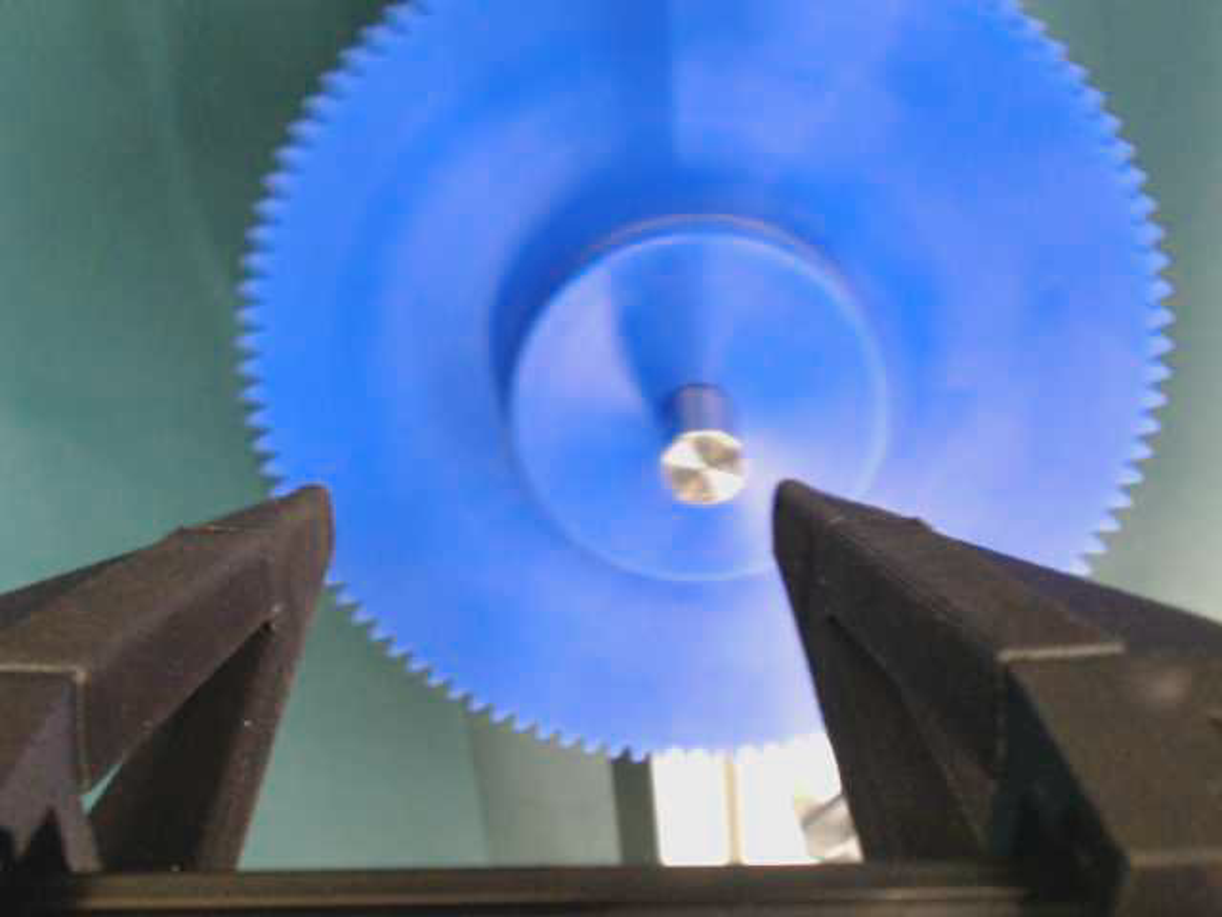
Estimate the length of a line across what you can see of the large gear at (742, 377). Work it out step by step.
Real size ≈ 15.0 cm
Edges: (249, 377), (1163, 377)
Size in pixels = 1163 - 249 = 914 px
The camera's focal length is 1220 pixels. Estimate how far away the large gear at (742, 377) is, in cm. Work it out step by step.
Depth = focal length · real size / size in pixels = 1220 · 15.0 / 914 = 20.0 cm
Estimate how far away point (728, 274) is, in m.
0.184
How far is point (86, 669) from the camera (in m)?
0.097
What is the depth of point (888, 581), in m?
0.120
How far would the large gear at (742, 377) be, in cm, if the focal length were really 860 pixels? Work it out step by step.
Depth = focal length · real size / size in pixels = 860 · 15.0 / 914 = 14.1 cm
